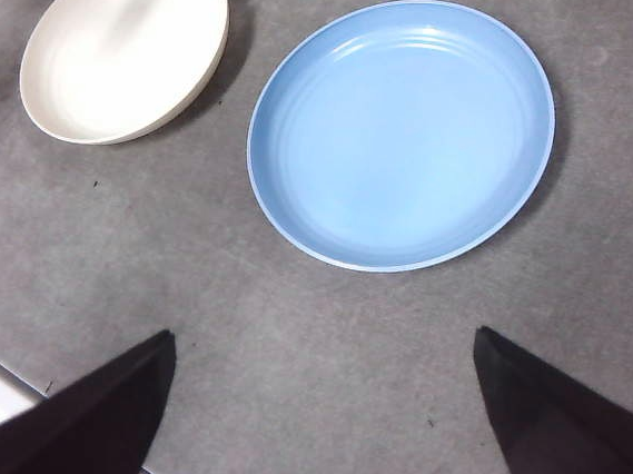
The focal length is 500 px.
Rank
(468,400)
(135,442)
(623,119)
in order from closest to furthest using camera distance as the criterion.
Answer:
(135,442)
(468,400)
(623,119)

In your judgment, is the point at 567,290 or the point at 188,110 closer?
the point at 567,290

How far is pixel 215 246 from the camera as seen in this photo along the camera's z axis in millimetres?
363

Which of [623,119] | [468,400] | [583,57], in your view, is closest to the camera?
[468,400]

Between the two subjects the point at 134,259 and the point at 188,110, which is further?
the point at 188,110

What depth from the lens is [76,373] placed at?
0.361 metres

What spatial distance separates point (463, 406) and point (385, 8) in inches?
10.80

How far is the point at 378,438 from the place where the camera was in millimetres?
291

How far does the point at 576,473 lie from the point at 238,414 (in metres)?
0.264

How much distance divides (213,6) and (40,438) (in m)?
0.412

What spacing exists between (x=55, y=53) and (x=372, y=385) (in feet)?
1.308

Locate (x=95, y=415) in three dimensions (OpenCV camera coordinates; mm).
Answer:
(-38, 31, 88)

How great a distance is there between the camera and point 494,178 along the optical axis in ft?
1.030

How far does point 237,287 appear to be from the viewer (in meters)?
0.348

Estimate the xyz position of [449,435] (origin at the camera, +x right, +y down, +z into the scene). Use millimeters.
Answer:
(74, 110, 281)

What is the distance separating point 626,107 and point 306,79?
215 millimetres

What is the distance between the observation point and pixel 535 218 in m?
0.306

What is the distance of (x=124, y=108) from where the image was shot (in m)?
0.422

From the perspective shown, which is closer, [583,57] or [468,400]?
[468,400]

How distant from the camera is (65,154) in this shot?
17.19 inches

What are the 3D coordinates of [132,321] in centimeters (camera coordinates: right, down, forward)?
(-13.0, 6.0, 36.2)

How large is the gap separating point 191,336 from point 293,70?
205mm

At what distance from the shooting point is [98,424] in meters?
0.090
